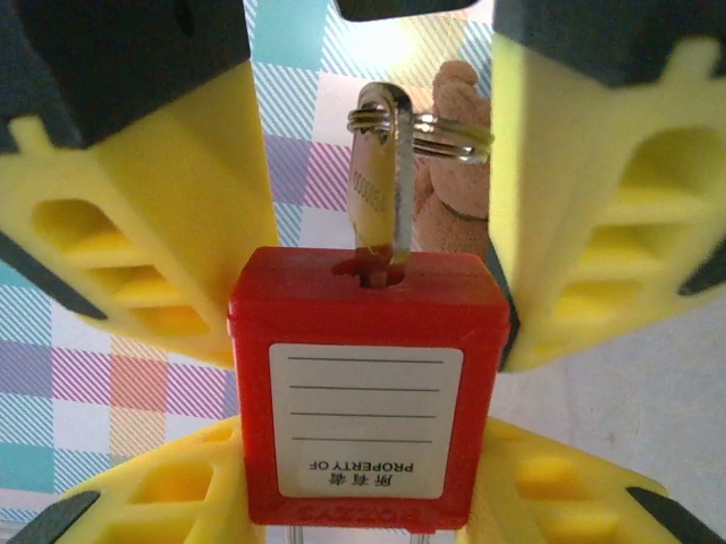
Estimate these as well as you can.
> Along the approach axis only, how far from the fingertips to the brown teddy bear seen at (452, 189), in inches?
14.4 in
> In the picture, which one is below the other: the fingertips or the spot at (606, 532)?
the spot at (606, 532)
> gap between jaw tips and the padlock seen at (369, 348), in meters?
0.042 m
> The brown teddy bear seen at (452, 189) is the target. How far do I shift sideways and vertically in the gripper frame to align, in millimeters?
right: 95 mm; down: 47 mm
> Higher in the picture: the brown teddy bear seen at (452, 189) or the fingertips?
the brown teddy bear seen at (452, 189)
